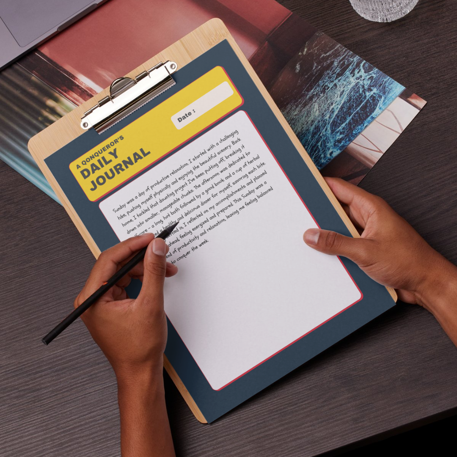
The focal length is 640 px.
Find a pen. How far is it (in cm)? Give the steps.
Position in the image: (102, 290)
Opposite edges: (44, 342), (176, 222)
Size in the image = √((176 - 44)² + (342 - 222)²) = 178 px
Physical size ≈ 16.3 cm
Depth = focal length × physical size / size in the image = 640 × 16.3 / 178 = 58.6 cm
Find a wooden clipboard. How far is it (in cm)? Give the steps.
Position in the image: (182, 57)
Opposite edges: (168, 372), (204, 24)
Size in the image = √((204 - 168)² + (372 - 24)²) = 350 px
Physical size ≈ 33.4 cm
Depth = focal length × physical size / size in the image = 640 × 33.4 / 350 = 61.1 cm
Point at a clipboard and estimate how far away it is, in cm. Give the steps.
Position in the image: (121, 109)
Opposite edges: (130, 73), (278, 378)
Size in the image = √((278 - 130)² + (378 - 73)²) = 339 px
Physical size ≈ 32.3 cm
Depth = focal length × physical size / size in the image = 640 × 32.3 / 339 = 61.0 cm
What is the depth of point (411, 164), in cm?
65.0
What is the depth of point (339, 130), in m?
0.66
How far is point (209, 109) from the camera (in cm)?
60.9
